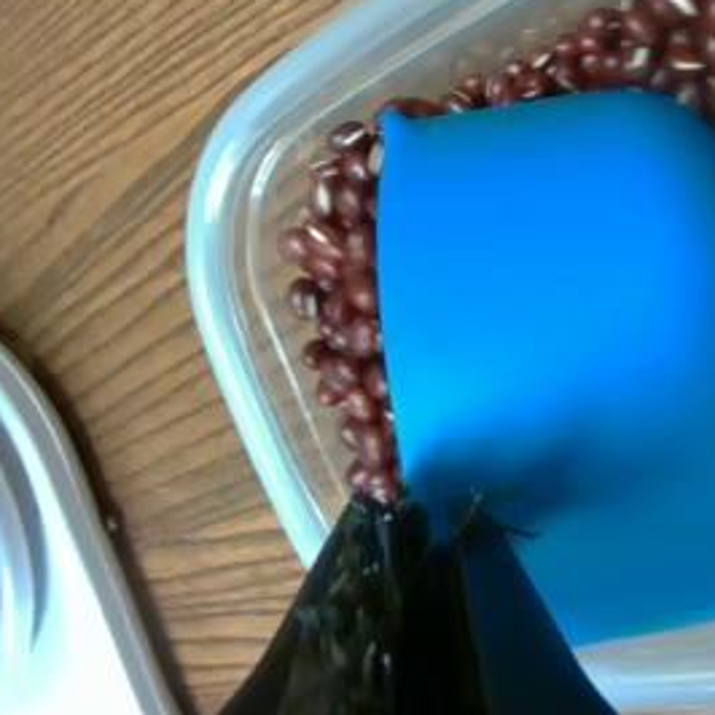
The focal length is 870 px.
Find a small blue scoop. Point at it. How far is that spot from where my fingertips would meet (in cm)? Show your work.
Where the fingertips would meet: at (439, 550), depth ≈ 9.5 cm
Small blue scoop: at (576, 297), depth ≈ 10.1 cm
Forward = object depth - fingertip depth = 10.1 - 9.5 = 0.6 cm
Right of the fingertips ≈ 1.6 cm
Down from the fingertips ≈ -2.7 cm
Total distance = √(forward² + right² + down²) = √(0.6² + 1.6² + (-2.7)²) = 3.2 cm
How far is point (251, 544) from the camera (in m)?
0.27
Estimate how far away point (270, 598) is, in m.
0.27
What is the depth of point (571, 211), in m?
0.11
